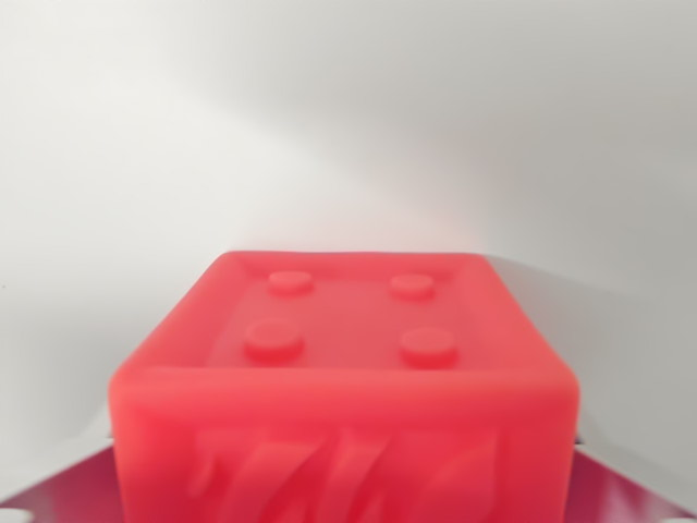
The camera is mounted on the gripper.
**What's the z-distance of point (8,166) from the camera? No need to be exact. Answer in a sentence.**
That's 0.10 m.

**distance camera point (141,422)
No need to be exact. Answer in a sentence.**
That's 0.07 m.

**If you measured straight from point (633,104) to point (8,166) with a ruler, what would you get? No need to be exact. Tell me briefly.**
Straight line: 0.12 m.

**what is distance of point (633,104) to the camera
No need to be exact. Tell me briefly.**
Close to 0.10 m.

